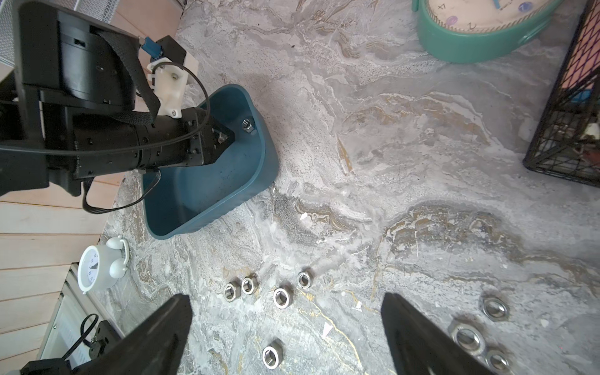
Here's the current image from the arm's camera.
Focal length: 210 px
A mislabeled point sits on the mint-green clock seen at [465, 30] although it was supposed to mark the white alarm clock seen at [103, 263]. Is the mistake an offset to the right or left? Answer: Right
For an observer way out past the mint-green clock seen at [465, 30] and the white alarm clock seen at [103, 263], facing the camera, which would be the foreground object, the mint-green clock seen at [465, 30] or the white alarm clock seen at [103, 263]? Answer: The white alarm clock
A tight bounding box around the mint-green clock seen at [465, 30] must grow to also include the white alarm clock seen at [103, 263]. Which side edge has to be pushed outward, the right or left one? Answer: Left
If someone said the mint-green clock seen at [465, 30] is farther from the camera than the white alarm clock seen at [103, 263], would they be right or wrong? Answer: Wrong
